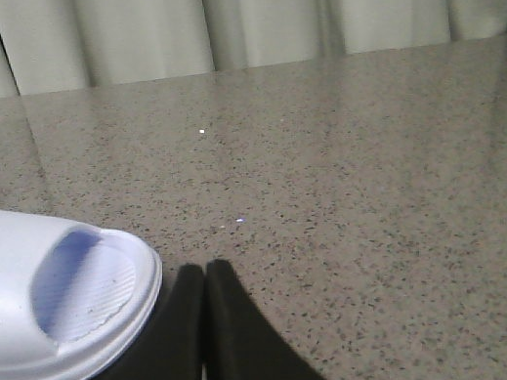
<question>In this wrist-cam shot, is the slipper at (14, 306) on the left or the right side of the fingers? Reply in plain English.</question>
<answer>I'm going with left.</answer>
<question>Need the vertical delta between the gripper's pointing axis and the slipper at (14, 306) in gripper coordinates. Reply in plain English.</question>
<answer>Should be 4.6 centimeters down.</answer>
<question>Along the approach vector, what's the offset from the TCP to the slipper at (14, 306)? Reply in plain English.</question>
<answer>Close to 6.0 centimeters.</answer>
